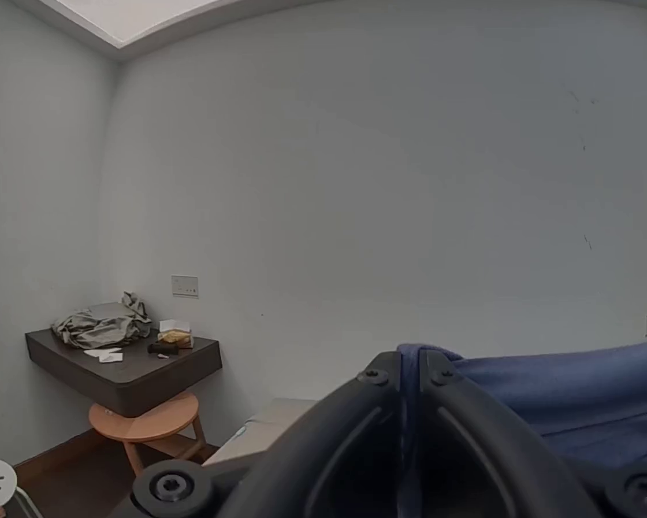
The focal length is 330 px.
[request] depth of point (324,118)
[reply] approximately 1.30 m
[request] How far away from the viewer does point (260,340) sit?
[reply] approximately 1.46 m
[request] Length of the straight line joining point (260,340) and point (567,195)?
[reply] approximately 1.43 m
[request] If you stretched a string from point (338,48) straight to point (637,251), how long would it be?
[reply] approximately 1.59 m
[request] Between point (246,119) and point (567,195), which is at greater depth?
[reply] point (246,119)
[request] distance from camera to point (338,48)?
[reply] approximately 1.26 m
[request] Please tell me the depth of point (489,300) as seen from the camera.
[reply] approximately 1.13 m
[request] What's the distance to point (637,251) from the camera position?
[reply] approximately 0.91 m
